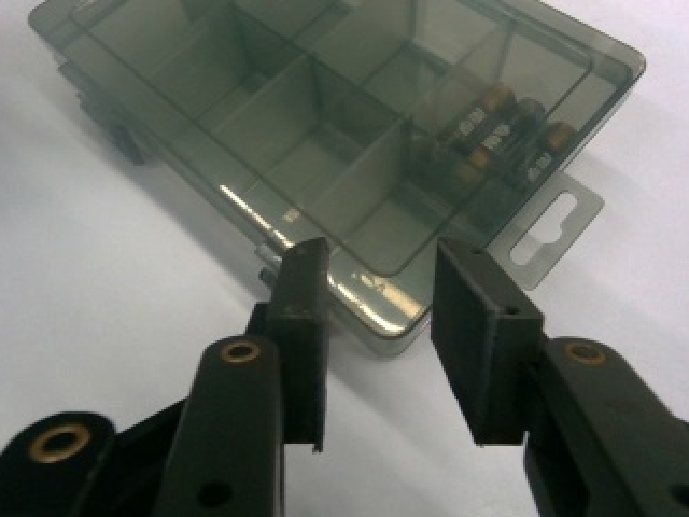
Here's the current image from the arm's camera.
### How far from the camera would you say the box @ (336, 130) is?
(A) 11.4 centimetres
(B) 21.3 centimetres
(B) 21.3 centimetres

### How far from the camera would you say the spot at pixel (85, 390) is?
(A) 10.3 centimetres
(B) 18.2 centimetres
(B) 18.2 centimetres

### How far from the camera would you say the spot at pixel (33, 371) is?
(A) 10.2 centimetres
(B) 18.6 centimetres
(B) 18.6 centimetres

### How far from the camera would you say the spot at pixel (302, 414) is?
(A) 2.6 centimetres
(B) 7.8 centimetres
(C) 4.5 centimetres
(B) 7.8 centimetres

